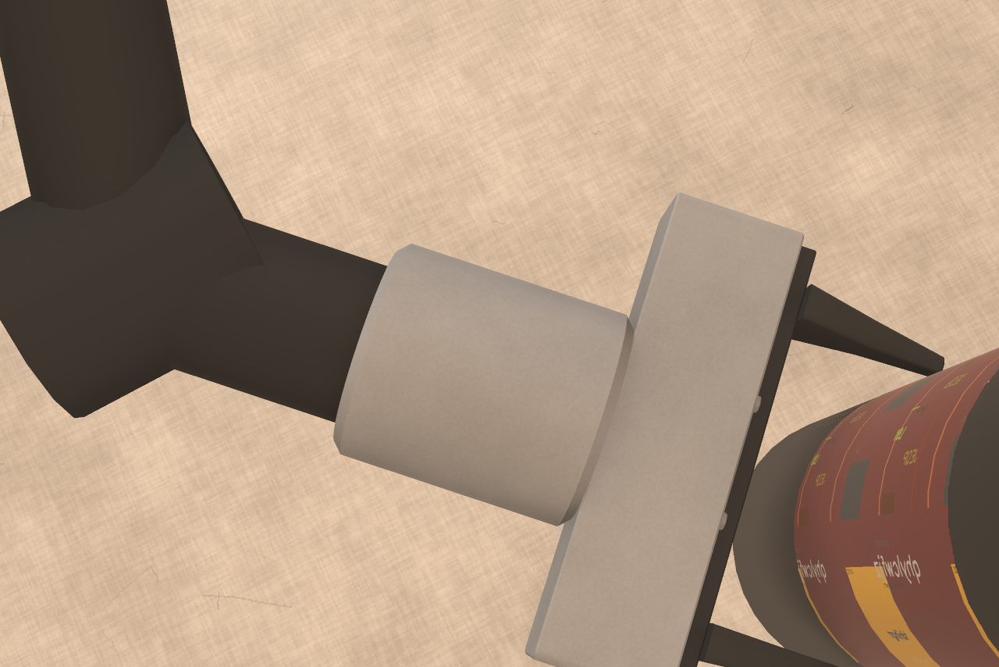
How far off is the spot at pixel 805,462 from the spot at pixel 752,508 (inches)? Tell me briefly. ~1.9 in
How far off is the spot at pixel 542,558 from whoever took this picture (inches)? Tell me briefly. It's about 26.5 in away.
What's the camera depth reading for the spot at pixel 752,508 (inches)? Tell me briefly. It's about 17.3 in away.
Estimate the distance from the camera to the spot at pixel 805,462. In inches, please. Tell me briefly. 15.6 in or so.
